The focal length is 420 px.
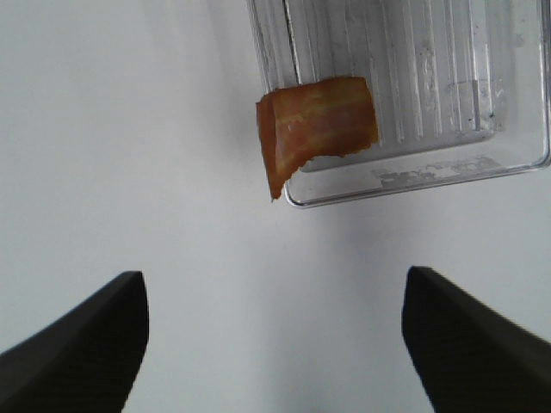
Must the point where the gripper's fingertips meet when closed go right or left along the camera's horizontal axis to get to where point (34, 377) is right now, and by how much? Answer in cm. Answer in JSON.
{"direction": "left", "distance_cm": 3.8}

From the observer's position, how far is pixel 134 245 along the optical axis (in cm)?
28.0

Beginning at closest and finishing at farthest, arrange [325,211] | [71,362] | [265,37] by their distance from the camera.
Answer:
[71,362], [265,37], [325,211]

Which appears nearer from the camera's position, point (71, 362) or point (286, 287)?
point (71, 362)

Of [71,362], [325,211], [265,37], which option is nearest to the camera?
[71,362]

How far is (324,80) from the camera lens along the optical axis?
249 millimetres

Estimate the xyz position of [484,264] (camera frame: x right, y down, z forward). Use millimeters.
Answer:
(134, 49, 274)

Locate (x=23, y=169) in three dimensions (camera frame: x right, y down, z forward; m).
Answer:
(-0.158, -0.012, 0.271)

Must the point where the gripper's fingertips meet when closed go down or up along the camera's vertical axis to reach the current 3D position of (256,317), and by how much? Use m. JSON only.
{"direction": "down", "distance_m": 0.056}

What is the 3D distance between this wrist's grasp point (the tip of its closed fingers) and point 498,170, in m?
0.149

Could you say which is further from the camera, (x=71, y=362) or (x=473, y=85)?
(x=473, y=85)

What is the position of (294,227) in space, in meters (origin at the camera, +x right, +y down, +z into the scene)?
(0.013, 0.026, 0.273)

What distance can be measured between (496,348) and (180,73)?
0.222m

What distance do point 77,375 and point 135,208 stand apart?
20.2 centimetres

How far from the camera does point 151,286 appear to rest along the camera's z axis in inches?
11.30

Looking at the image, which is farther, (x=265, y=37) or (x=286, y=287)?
(x=286, y=287)

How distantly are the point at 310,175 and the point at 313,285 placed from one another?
0.075 m

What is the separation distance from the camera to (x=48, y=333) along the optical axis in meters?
0.085

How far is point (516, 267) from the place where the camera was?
0.273 m

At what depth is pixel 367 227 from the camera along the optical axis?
27.1cm

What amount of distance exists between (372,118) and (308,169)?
0.160 ft

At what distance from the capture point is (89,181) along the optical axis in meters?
0.271

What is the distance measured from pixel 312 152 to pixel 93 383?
0.607 ft

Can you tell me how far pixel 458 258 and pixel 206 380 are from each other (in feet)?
0.627

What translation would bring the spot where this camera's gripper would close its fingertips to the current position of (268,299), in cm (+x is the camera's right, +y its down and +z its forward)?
(-0.4, 4.4, 16.5)

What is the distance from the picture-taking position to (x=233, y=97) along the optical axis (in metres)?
0.255

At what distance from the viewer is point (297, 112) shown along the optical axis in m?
0.241
